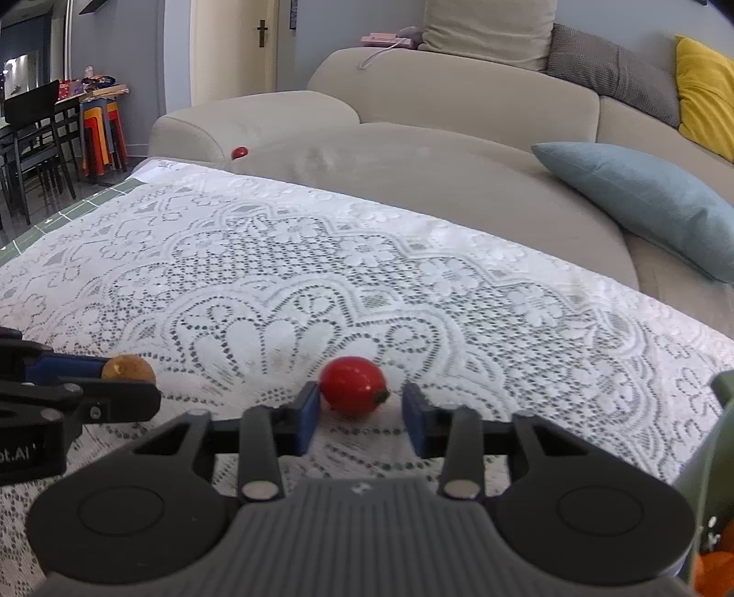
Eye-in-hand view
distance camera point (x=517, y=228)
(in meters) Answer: It's roughly 0.378 m from the lens.
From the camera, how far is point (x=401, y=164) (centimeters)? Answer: 51.4 cm or so.
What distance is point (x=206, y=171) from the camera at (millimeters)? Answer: Close to 485 mm.
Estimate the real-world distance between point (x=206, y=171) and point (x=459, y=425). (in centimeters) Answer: roughly 54.8 cm
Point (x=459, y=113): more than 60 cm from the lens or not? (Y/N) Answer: Y
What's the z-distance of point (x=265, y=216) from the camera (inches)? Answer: 13.6 in from the camera.
